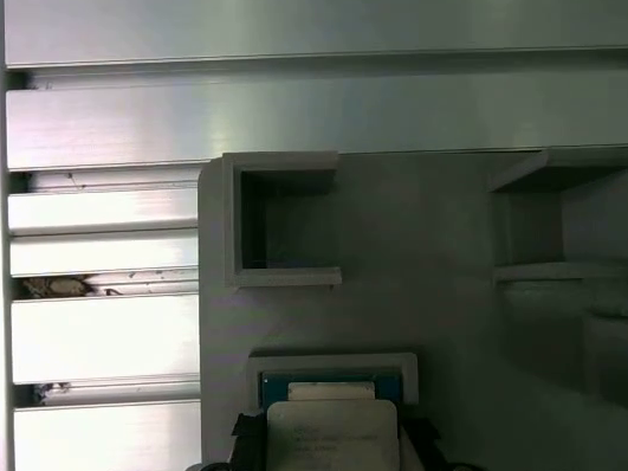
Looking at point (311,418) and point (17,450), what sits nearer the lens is point (311,418).
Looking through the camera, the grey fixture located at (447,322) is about 17.1 centimetres away.
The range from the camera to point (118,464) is 16.7 centimetres.
